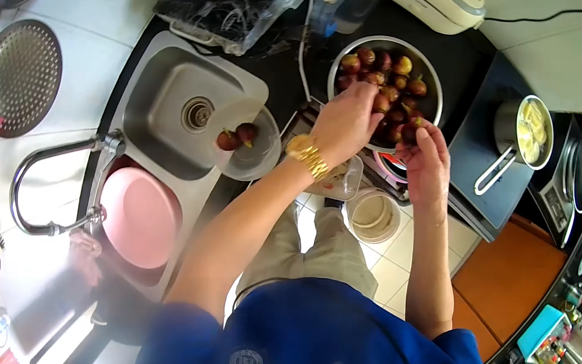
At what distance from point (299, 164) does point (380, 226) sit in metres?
1.176

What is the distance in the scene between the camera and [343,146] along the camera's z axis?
34.5 centimetres

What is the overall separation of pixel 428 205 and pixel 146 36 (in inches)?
29.50

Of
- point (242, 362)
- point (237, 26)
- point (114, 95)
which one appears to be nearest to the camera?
point (242, 362)

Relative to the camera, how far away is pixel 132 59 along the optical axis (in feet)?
1.642

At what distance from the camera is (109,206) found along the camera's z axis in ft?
2.053

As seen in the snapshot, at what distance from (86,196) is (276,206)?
682 mm

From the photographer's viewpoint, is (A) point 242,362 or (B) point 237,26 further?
(B) point 237,26

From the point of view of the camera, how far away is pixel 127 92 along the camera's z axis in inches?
20.69

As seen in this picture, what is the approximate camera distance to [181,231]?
607 millimetres

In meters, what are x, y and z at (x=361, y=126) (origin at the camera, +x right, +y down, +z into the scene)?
(0.102, -0.081, 0.342)

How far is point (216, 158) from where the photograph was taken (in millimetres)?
513

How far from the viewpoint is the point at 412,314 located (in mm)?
366

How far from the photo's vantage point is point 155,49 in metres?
0.500

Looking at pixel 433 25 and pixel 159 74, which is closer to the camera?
pixel 433 25

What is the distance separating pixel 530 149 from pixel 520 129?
0.257 feet

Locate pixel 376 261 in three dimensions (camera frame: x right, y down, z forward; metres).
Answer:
(0.555, 0.514, 1.473)

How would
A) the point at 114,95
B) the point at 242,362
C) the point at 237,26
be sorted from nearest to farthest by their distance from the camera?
the point at 242,362
the point at 237,26
the point at 114,95

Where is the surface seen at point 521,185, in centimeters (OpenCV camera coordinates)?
(66.8, 0.0, 48.0)

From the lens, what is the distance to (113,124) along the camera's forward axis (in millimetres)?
546

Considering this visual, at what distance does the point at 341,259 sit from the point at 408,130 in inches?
15.12

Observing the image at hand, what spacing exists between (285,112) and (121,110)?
455mm
